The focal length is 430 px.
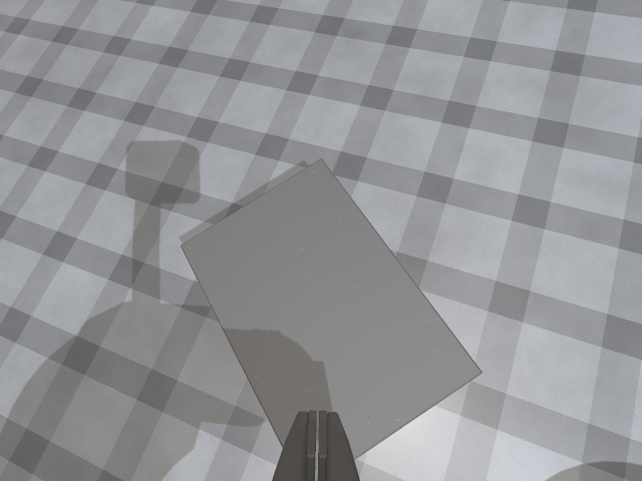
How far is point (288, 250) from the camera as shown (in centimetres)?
22.1

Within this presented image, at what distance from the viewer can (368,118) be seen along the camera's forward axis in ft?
0.916

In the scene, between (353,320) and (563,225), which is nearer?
(353,320)

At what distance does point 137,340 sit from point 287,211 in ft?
0.375

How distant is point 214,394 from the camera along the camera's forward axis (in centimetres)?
23.0

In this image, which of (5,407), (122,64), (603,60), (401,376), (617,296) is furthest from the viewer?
(122,64)

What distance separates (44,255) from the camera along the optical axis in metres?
0.280

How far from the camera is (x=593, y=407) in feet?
0.658

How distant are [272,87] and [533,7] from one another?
183 mm

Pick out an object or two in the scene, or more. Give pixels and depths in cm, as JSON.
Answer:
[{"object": "box", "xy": [325, 313], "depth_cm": 20.6}]

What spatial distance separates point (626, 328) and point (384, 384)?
124 mm

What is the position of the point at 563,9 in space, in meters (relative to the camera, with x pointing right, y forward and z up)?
(0.160, 0.287, 0.153)

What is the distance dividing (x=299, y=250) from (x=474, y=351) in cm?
10.2

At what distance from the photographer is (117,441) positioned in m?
0.229

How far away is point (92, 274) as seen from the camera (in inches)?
10.58

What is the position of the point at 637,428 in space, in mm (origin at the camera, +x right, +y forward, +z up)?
(142, 195, -84)

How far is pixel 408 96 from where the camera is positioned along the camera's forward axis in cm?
28.0
